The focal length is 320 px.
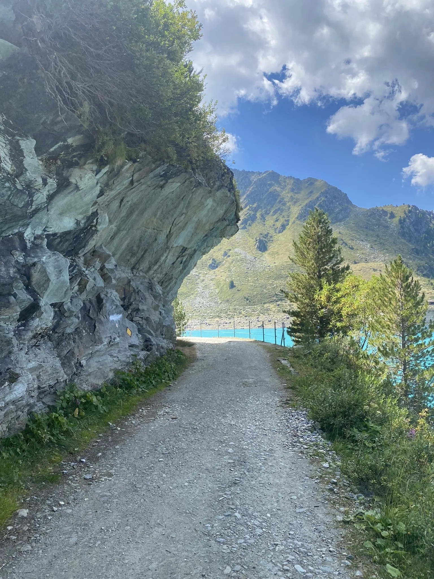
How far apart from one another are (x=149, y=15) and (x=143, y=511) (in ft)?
41.6

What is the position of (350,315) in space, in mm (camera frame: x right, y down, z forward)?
(11850, 2350, 28312)

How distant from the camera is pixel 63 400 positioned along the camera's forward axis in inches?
320

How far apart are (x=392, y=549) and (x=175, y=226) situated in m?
17.0

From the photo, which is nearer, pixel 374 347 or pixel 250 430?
pixel 250 430

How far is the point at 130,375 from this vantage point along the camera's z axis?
38.7ft

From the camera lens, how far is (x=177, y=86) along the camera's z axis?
10992 mm

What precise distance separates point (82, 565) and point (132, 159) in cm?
1115

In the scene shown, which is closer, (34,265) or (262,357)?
(34,265)

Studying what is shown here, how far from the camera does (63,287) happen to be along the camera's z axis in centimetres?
869

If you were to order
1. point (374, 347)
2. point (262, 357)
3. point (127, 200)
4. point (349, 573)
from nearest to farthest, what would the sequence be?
point (349, 573)
point (127, 200)
point (262, 357)
point (374, 347)

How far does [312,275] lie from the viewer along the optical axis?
34.5 metres

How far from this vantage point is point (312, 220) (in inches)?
1367

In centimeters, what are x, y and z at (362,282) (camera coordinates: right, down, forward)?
(1359, -62, 2977)

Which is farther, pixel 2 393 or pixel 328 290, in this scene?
pixel 328 290

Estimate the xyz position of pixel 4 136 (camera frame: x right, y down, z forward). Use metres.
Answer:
(-4.52, -3.25, 6.78)

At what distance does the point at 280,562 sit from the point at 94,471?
3833 millimetres

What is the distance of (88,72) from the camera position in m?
8.82

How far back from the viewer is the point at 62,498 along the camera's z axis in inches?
209

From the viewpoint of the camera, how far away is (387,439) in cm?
759

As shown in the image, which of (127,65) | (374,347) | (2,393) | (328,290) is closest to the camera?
(2,393)

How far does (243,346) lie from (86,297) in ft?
63.5

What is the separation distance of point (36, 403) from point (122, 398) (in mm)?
3166
